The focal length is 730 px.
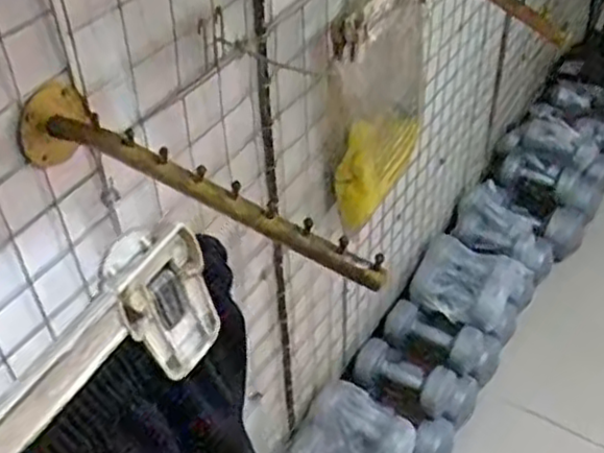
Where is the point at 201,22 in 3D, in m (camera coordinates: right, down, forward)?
(-0.096, -0.196, 0.704)

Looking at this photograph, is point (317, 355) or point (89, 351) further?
point (317, 355)

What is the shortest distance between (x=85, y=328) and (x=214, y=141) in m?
0.56

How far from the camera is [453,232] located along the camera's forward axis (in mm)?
1695

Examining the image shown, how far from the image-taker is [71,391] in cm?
23.9

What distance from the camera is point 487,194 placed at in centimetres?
177.8

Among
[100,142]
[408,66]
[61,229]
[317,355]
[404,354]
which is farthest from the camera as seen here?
[404,354]

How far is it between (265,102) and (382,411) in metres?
0.75

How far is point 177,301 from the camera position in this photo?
27.3 centimetres

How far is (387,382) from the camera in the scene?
1.43m

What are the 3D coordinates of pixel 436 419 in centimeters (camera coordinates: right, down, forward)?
(26.2, 37.5, 141.1)

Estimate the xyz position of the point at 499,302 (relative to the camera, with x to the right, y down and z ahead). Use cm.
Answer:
(42.6, 16.3, 156.2)

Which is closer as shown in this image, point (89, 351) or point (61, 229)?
point (89, 351)

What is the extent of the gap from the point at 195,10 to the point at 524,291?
1.14 m

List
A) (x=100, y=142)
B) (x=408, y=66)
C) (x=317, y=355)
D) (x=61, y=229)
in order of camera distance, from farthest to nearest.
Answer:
(x=317, y=355), (x=408, y=66), (x=61, y=229), (x=100, y=142)

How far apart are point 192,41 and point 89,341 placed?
0.51 metres

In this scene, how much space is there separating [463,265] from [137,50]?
114.2cm

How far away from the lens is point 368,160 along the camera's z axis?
41.64 inches

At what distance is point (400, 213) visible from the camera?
1.45 meters

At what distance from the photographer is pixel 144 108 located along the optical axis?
2.220ft

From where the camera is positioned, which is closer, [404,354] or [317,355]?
[317,355]

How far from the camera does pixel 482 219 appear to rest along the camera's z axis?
1750mm

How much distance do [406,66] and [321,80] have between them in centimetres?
22.5
